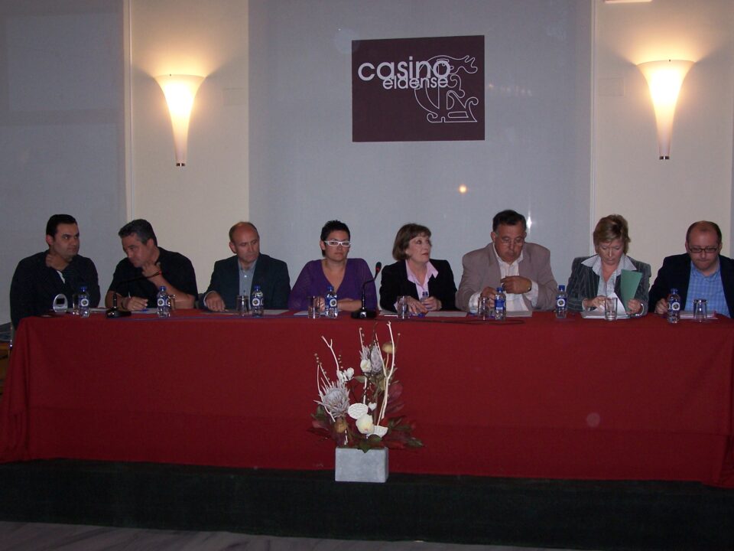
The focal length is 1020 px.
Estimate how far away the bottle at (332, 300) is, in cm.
530.3
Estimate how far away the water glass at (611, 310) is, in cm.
517.7
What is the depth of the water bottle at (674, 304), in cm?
516.0
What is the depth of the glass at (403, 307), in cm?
524.1
